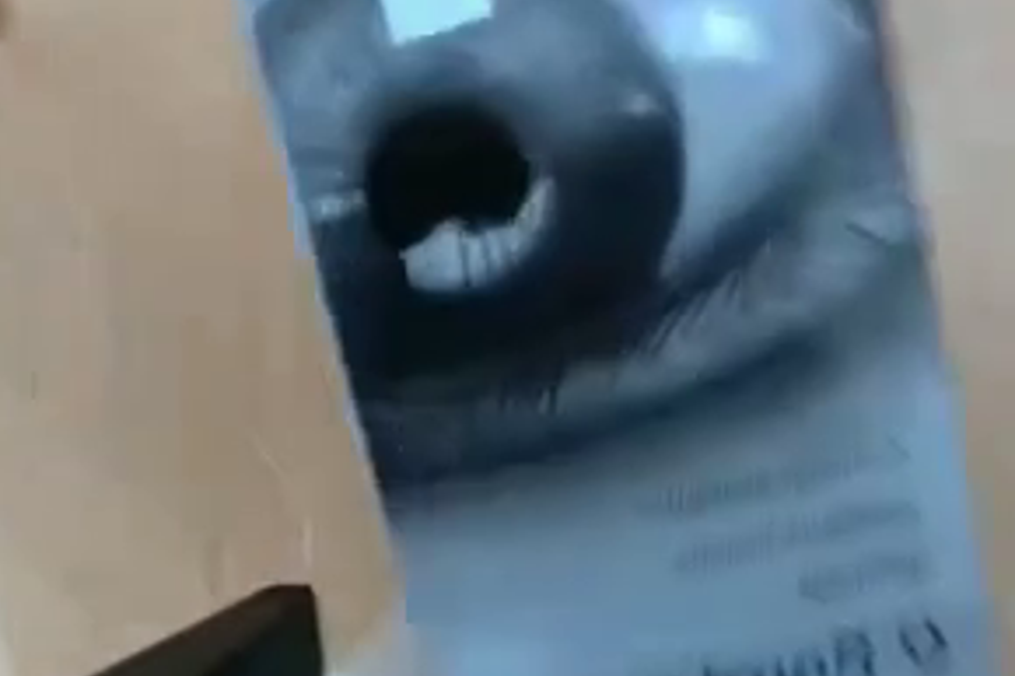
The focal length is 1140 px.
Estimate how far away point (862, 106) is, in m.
0.098
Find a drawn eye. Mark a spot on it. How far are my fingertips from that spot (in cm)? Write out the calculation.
Where the fingertips would meet: pixel (735, 639), depth ≈ 10.9 cm
Drawn eye: pixel (603, 190), depth ≈ 9.9 cm
Forward = object depth - fingertip depth = 9.9 - 10.9 = -1.0 cm
Right of the fingertips ≈ -1.2 cm
Down from the fingertips ≈ -4.1 cm
Distance = √(forward² + right² + down²) = √((-1.0)² + (-1.2)² + (-4.1)²) = 4.4 cm
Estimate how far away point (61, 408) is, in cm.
12.6
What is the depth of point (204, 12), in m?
0.115
